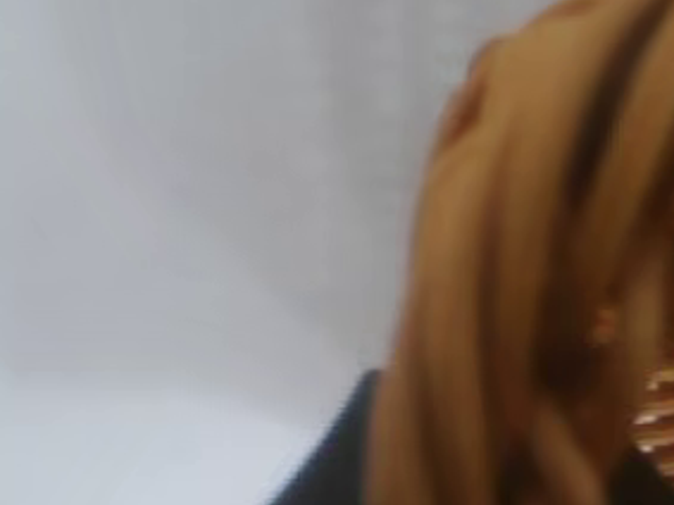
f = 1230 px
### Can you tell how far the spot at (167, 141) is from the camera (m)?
The camera is 0.224 m from the spot at (167, 141).

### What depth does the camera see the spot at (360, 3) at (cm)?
22.3 cm.

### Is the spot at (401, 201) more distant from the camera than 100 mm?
yes

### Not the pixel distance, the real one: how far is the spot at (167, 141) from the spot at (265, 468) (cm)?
They're about 7.1 cm apart.

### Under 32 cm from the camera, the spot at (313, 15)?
yes

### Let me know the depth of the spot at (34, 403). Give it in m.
Looks like 0.236 m.

